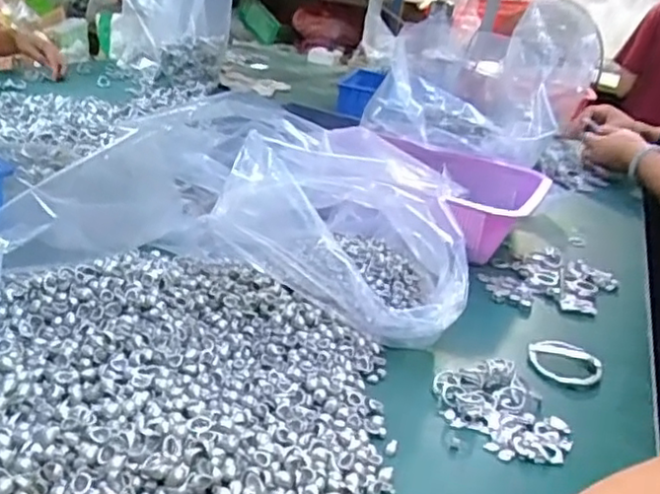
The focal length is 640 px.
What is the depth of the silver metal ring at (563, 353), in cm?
56.6
